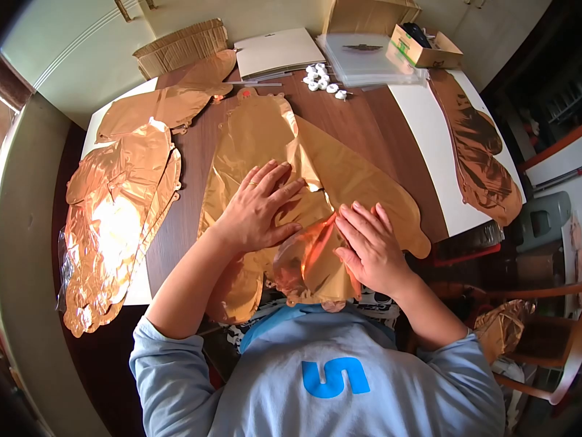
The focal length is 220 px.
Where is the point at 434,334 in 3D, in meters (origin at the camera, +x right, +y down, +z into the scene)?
(0.227, 0.189, 0.267)

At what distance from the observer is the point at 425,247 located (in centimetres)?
33.3

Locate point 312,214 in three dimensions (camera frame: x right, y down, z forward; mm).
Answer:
(34, -6, 353)

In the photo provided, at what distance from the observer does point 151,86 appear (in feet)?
1.444

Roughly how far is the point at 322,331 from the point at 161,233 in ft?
1.128

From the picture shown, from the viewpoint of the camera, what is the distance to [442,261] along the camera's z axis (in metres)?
0.580

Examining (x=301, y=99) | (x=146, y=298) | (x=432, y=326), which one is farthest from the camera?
(x=301, y=99)

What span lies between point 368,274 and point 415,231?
0.125 metres

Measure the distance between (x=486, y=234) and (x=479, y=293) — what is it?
250 mm

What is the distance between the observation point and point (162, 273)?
13.39 inches

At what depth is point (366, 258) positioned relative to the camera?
292 millimetres

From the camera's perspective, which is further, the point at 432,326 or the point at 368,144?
the point at 368,144

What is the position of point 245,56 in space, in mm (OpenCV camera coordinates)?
(-113, -381, 419)

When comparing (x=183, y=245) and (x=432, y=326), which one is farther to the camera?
(x=183, y=245)

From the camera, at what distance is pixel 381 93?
0.395 meters

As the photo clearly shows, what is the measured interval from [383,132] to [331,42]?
300 millimetres

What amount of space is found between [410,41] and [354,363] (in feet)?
2.220

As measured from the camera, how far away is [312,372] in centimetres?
23.1

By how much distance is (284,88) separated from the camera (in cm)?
40.9

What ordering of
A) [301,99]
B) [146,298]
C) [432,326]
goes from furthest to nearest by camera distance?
[301,99]
[146,298]
[432,326]

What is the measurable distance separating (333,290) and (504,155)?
56.1cm

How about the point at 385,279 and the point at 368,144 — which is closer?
the point at 385,279

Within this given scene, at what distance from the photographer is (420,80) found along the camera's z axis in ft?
1.328
